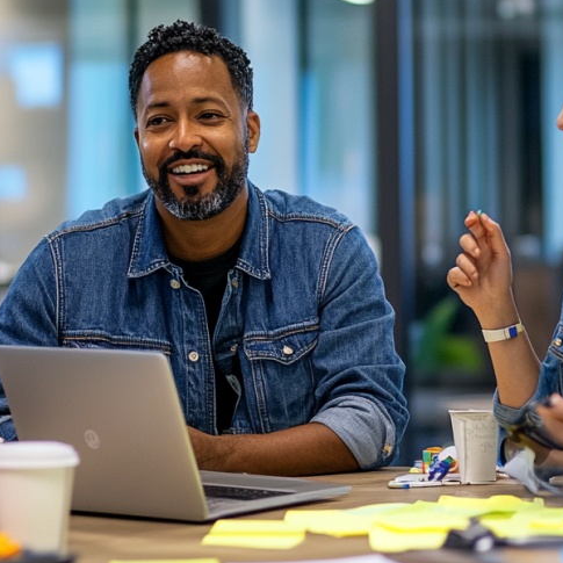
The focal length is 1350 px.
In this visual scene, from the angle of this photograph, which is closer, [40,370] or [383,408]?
[40,370]

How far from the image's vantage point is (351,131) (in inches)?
216

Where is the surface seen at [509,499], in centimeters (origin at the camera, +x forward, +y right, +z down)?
(181, 30, 29)

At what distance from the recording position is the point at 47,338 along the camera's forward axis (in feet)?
7.81

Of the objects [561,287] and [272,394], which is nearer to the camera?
[272,394]

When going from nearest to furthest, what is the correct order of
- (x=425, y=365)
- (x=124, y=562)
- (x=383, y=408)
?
(x=124, y=562)
(x=383, y=408)
(x=425, y=365)

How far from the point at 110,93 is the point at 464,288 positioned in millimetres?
3982

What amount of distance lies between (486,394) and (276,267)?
3151mm

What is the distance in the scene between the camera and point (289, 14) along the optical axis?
5.53 m

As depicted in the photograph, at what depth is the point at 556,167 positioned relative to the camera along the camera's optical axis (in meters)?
5.49

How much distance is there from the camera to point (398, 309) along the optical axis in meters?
4.79

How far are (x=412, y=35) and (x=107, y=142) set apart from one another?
1.42 metres

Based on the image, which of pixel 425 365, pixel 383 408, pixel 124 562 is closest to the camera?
pixel 124 562

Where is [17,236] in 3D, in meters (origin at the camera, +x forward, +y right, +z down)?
(5.81, -1.14, -0.20)

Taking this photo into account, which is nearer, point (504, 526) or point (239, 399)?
point (504, 526)

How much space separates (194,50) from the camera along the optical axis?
8.37 ft

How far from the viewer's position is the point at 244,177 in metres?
2.54

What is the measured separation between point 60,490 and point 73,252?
3.52ft

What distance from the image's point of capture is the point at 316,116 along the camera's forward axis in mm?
5535

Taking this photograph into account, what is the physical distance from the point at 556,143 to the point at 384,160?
103 cm

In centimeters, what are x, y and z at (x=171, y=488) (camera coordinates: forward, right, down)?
(166, -13, 25)

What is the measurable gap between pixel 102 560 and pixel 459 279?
0.86 meters

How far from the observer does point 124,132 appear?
5804mm
